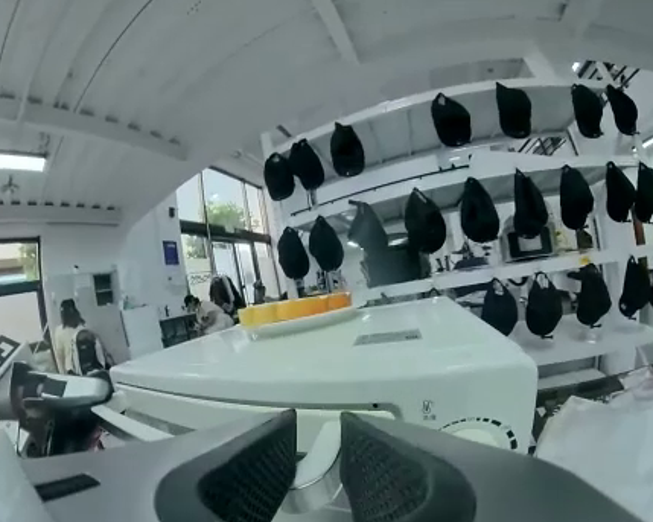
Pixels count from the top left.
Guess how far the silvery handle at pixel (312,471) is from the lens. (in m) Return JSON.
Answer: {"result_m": 0.08}
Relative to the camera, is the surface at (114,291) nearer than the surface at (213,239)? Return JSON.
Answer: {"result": true}
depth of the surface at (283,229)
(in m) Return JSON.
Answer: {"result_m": 1.17}
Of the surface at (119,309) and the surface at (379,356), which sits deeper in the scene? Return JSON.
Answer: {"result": "surface at (119,309)"}
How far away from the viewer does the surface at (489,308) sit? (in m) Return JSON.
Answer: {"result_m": 0.80}
